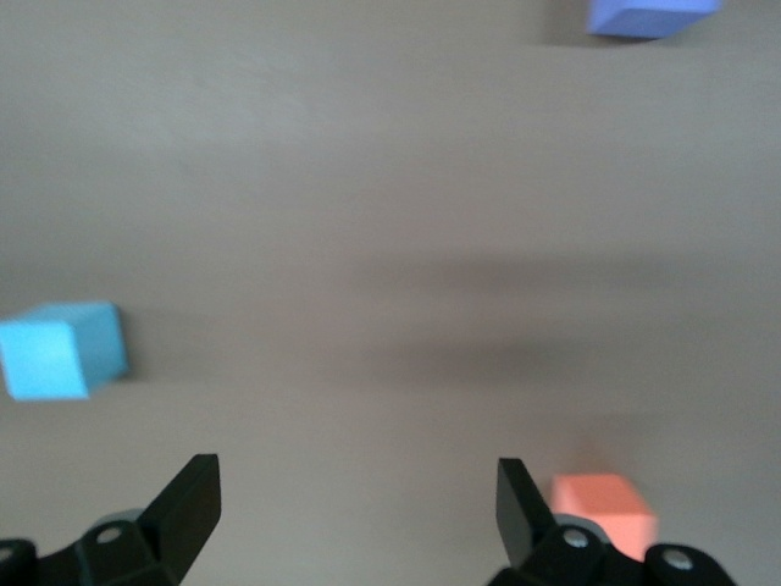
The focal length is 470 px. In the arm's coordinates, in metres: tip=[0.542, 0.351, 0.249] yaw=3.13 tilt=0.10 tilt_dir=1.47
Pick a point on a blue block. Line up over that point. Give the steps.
Blue block: pixel (641, 18)
Going straight down, the gripper lands at: (380, 298)
Gap right in the picture ~ 0.189 m
Gap up in the picture ~ 0.210 m
Picture right, in the arm's axes = (cos(yaw), sin(yaw)) = (cos(3.13), sin(3.13)) = (-1.000, 0.012)
Picture up, in the arm's axes = (-sin(yaw), cos(yaw)) = (-0.012, -1.000)
Move = gap right * picture right + gap up * picture up = 0.189 * (-1.000, 0.012) + 0.210 * (-0.012, -1.000) = (-0.192, -0.208) m
Target = tip + move = (0.542, 0.351) + (-0.192, -0.208) = (0.350, 0.143) m
Length of the move = sqrt((-0.192)**2 + (-0.208)**2) = 0.283 m
Already lined up (within 0.02 m)? 0.283 >= 0.02, so no
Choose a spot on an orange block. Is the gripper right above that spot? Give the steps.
Orange block: pixel (605, 499)
Going straight down, the gripper lands at: (380, 298)
Gap right in the picture ~ 0.202 m
Gap up in the picture ~ -0.185 m
Picture right, in the arm's axes = (cos(yaw), sin(yaw)) = (cos(3.13), sin(3.13)) = (-1.000, 0.012)
Picture up, in the arm's axes = (-sin(yaw), cos(yaw)) = (-0.012, -1.000)
Move = gap right * picture right + gap up * picture up = 0.202 * (-1.000, 0.012) + (-0.185) * (-0.012, -1.000) = (-0.200, 0.187) m
Target = tip + move = (0.542, 0.351) + (-0.200, 0.187) = (0.342, 0.538) m
Length of the move = sqrt((-0.200)**2 + 0.187**2) = 0.274 m
Lined up (within 0.02 m)? 0.274 >= 0.02, so no
